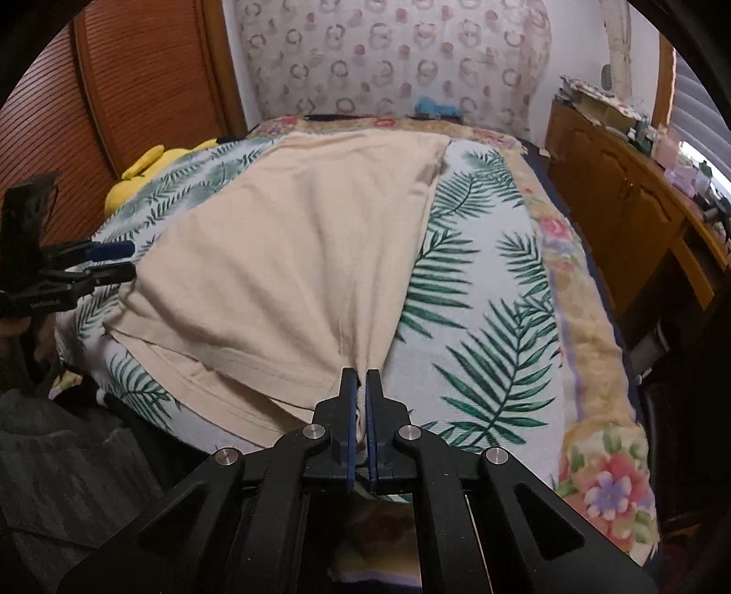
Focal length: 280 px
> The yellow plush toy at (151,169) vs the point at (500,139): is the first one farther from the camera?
No
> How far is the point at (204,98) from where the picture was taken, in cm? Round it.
97 cm
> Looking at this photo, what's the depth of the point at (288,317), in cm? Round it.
17 cm
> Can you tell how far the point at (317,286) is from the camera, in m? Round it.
0.18 m
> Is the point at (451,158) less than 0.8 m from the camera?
Yes
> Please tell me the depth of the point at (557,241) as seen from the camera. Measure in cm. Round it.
63 cm
